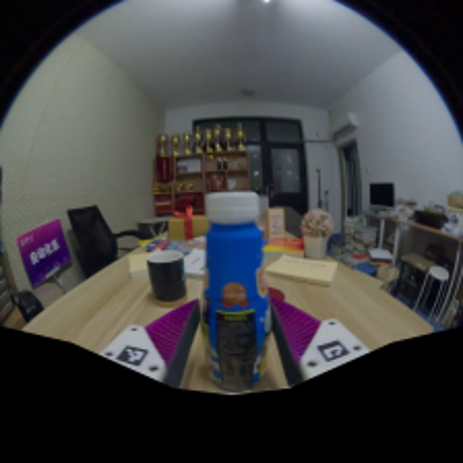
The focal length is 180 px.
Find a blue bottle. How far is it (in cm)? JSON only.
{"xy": [234, 321], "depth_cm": 11.9}
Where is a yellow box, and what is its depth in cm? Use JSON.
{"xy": [176, 228], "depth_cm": 85.3}
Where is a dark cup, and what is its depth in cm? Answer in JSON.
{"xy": [166, 269], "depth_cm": 32.6}
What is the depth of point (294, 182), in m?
3.455
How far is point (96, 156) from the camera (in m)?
1.468
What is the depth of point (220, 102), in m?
3.113
